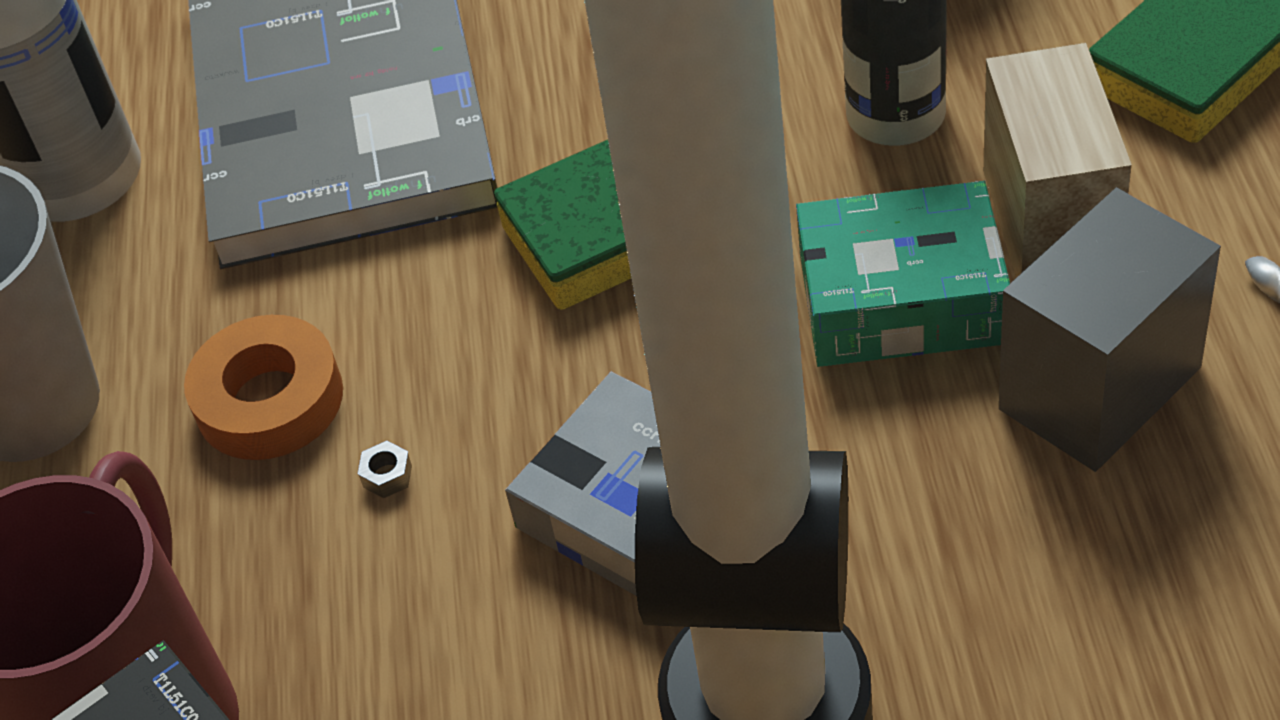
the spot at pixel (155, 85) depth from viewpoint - 102.4 cm
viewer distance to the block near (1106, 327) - 76.4 cm
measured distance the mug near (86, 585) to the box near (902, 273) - 34.8 cm
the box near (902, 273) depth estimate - 84.4 cm
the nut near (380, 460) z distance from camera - 85.1 cm
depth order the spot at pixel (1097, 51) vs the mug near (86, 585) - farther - The spot at pixel (1097, 51)
